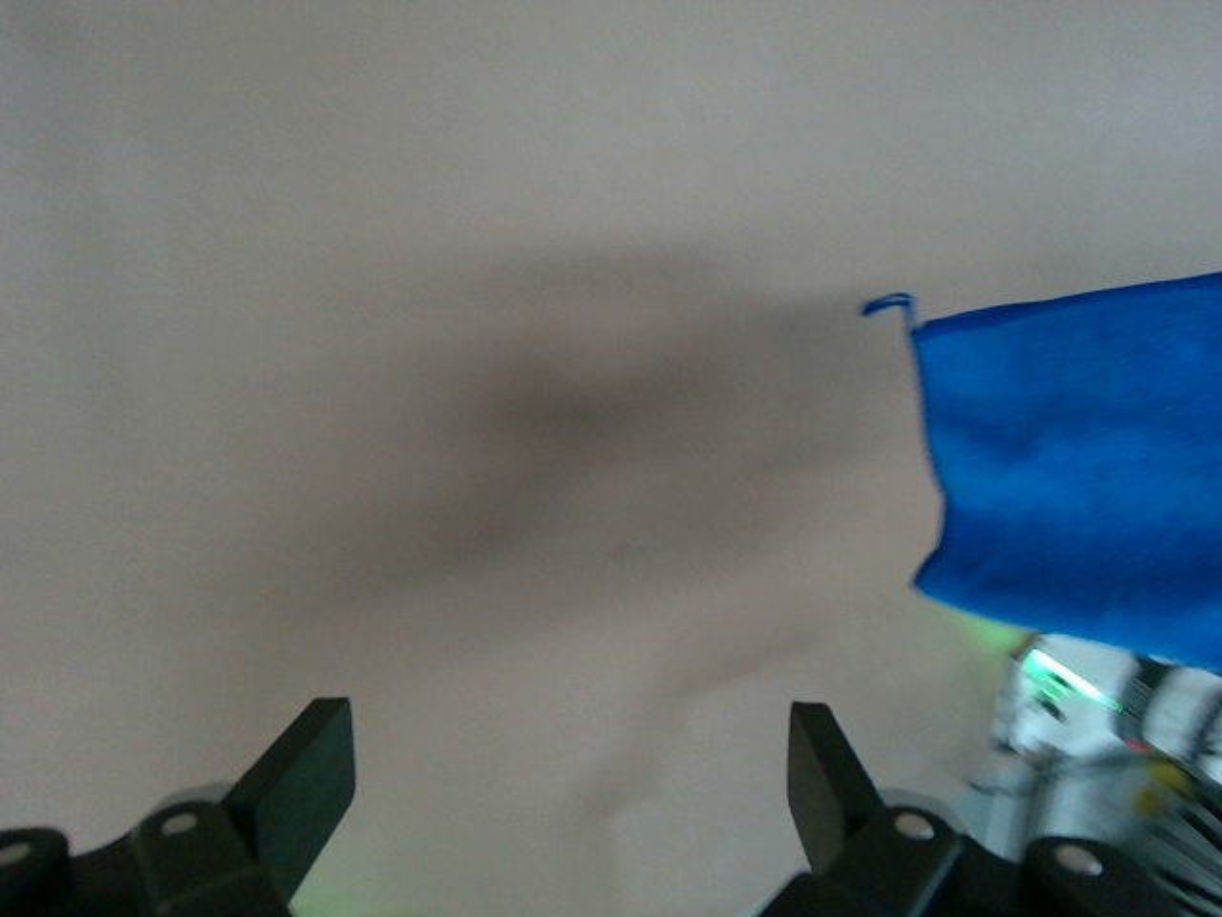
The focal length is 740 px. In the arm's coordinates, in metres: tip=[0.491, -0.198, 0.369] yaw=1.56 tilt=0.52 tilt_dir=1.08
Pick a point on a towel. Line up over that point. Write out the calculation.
Towel: at (1077, 467)
Spot straight below the gripper: (337, 403)
Gap right in the picture ≈ 0.307 m
Gap up in the picture ≈ -0.008 m
Picture right, in the arm's axes = (cos(yaw), sin(yaw)) = (cos(1.56), sin(1.56)) = (0.011, 1.000)
Picture up, in the arm's axes = (-sin(yaw), cos(yaw)) = (-1.000, 0.011)
Move = gap right × picture right + gap up × picture up = 0.307 × (0.011, 1.000) + (-0.008) × (-1.000, 0.011) = (0.011, 0.307) m
New position = tip + move = (0.491, -0.198) + (0.011, 0.307) = (0.502, 0.109) m
Distance to move = √(0.011² + 0.307²) = 0.307 m
Lined up to begin with (within 0.02 m)? 0.307 ≥ 0.02, so no
